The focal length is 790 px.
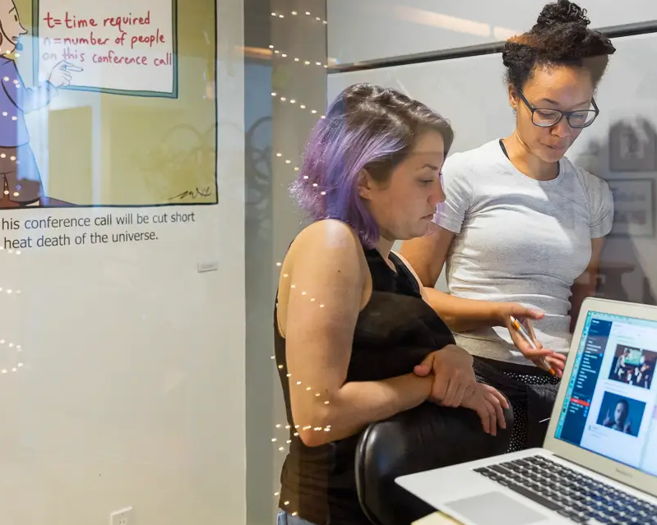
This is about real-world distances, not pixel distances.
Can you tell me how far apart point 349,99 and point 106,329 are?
2.92 feet

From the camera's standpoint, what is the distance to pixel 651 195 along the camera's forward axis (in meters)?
1.59

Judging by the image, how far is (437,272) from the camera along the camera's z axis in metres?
1.79

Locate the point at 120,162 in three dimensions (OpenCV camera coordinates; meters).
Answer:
(-0.56, -0.27, 2.13)

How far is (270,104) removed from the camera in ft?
7.43

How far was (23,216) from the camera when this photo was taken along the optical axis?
1968mm

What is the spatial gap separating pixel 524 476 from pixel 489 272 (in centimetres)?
50

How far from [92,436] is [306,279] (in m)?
0.77

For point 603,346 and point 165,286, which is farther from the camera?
point 165,286

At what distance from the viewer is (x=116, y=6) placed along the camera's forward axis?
6.82 feet

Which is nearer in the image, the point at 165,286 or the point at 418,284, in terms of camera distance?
the point at 418,284

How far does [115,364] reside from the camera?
2.17 m

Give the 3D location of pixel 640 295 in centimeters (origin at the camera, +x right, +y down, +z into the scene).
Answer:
(65, 7, 161)

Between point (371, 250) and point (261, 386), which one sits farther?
point (261, 386)

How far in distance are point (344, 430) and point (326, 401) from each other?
76 millimetres

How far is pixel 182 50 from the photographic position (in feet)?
7.28

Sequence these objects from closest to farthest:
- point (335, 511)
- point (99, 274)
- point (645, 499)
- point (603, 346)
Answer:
point (645, 499) < point (603, 346) < point (335, 511) < point (99, 274)

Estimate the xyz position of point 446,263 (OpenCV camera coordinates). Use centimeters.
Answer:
(27, 0, 179)

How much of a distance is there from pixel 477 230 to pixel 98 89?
106cm

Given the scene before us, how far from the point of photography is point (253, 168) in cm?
232

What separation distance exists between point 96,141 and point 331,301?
2.67 ft

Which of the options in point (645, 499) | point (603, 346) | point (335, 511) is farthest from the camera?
point (335, 511)

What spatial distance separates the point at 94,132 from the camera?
2080mm
